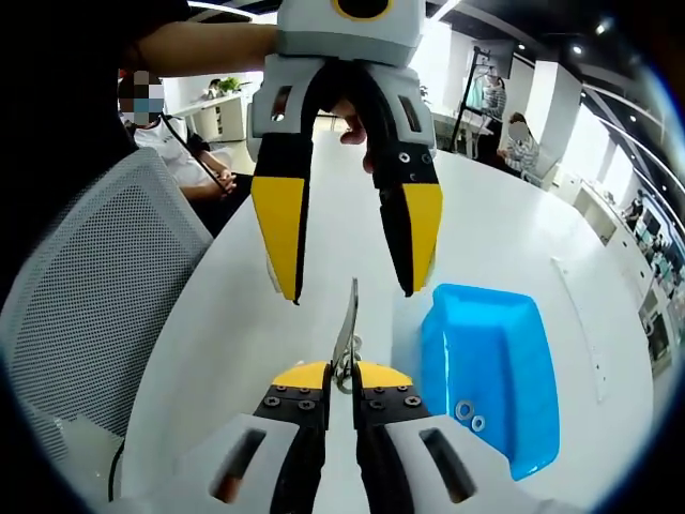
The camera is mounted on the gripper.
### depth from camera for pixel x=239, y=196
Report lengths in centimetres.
Roughly 74.5 cm.

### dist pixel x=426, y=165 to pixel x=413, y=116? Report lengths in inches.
Just about 1.2 in.

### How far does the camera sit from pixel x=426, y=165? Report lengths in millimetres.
Close to 93 mm.

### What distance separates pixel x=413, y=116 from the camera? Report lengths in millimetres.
It's 93 mm away.

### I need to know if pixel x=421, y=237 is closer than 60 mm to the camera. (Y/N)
N

